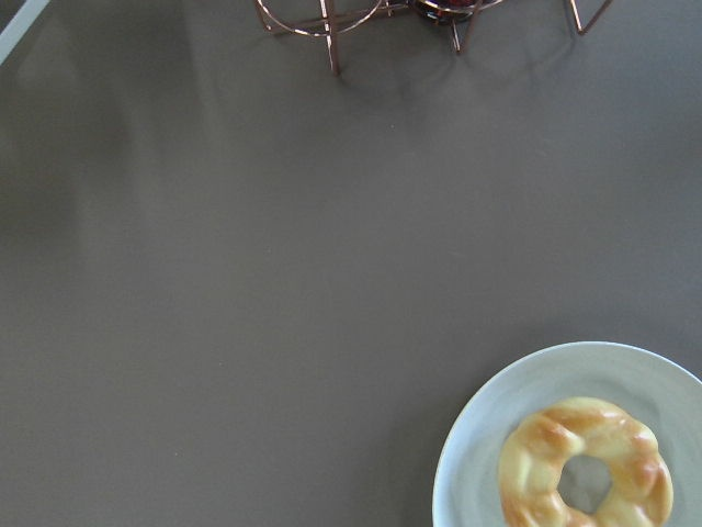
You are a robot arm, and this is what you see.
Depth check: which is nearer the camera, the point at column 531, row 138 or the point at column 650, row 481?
The point at column 650, row 481
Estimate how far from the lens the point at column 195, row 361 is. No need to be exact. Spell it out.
Thirty-five centimetres
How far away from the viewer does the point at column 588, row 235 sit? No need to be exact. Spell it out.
Thirty-five centimetres
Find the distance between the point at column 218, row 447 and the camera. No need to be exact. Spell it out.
Thirty-four centimetres
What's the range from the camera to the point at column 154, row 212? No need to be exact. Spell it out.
Thirty-six centimetres
